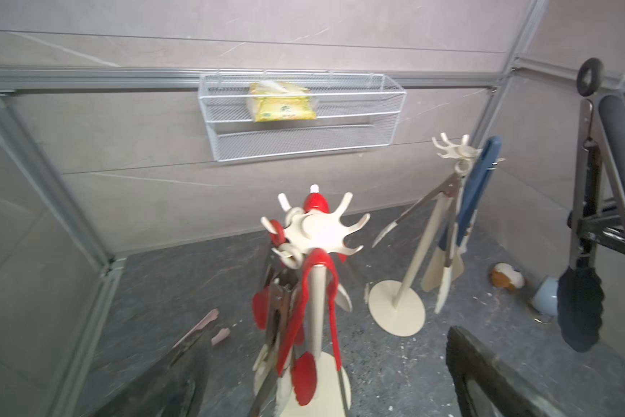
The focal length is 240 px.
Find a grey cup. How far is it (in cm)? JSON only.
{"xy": [546, 299], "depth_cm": 58.1}
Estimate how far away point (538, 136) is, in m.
0.70
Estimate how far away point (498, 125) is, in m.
0.81
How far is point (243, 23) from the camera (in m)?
0.49
